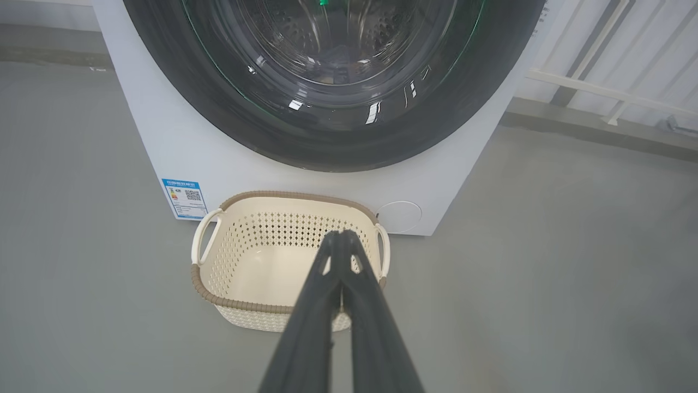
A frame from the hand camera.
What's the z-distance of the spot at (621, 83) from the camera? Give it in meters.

1.255 m.

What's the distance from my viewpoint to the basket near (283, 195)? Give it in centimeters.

50.2 cm.

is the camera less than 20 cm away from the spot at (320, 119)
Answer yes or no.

No.

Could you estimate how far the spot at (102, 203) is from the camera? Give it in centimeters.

58.0 cm.

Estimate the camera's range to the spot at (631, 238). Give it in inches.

30.8 in.

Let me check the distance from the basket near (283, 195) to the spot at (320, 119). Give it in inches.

6.8 in.

